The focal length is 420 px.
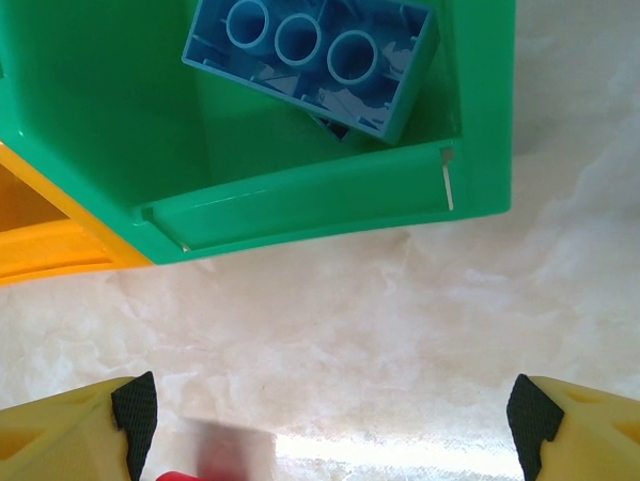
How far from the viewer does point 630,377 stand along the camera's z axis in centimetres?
13.1

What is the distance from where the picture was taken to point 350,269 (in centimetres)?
16.2

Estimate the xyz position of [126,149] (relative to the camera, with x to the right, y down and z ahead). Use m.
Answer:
(-0.063, -0.030, 0.138)

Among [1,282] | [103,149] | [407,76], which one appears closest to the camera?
[407,76]

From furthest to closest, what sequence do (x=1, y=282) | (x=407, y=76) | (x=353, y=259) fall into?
(x=1, y=282), (x=353, y=259), (x=407, y=76)

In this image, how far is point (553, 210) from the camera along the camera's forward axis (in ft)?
0.442

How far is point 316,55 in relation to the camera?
0.104 metres

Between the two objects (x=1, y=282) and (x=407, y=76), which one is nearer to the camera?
(x=407, y=76)

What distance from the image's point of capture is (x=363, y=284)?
0.161 meters

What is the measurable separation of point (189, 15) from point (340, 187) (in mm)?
115

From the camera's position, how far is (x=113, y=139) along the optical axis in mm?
133

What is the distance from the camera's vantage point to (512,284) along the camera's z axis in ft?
0.464

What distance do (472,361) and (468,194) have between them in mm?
71

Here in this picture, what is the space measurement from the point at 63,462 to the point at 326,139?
12.4 cm

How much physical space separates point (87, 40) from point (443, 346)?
15.6 cm

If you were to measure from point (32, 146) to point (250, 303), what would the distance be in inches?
3.83

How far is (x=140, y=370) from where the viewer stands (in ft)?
0.675

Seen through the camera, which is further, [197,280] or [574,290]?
[197,280]

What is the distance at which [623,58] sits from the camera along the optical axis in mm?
124

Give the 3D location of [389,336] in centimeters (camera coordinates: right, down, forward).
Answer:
(2.6, 3.6, 15.9)

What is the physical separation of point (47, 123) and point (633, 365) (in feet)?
0.617

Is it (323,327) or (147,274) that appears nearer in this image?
(323,327)

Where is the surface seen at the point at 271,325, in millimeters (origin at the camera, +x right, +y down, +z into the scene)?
(-20, 36, 177)
